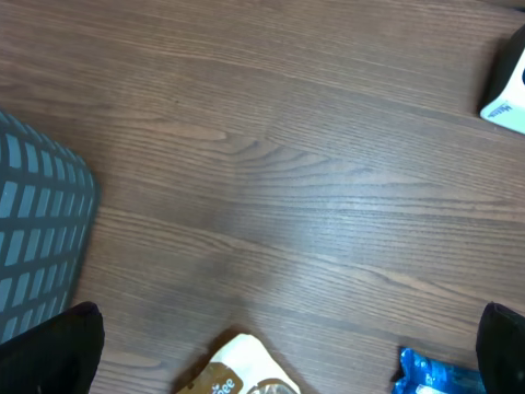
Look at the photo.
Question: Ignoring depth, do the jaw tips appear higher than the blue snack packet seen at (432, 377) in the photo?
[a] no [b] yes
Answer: b

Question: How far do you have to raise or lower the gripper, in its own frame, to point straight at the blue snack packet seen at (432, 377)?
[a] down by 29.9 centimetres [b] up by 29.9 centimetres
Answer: a

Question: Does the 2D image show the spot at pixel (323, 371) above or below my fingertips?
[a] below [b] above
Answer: a

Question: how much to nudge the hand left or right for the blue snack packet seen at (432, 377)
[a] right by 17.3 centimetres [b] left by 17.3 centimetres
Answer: a

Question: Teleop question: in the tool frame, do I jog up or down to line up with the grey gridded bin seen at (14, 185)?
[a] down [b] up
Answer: a

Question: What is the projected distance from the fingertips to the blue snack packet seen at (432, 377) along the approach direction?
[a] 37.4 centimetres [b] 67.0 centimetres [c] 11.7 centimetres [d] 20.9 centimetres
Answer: d

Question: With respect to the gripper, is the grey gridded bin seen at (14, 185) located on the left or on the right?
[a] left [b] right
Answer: a

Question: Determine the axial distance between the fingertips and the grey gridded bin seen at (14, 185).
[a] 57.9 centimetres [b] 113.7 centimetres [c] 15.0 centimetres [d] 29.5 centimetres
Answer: c

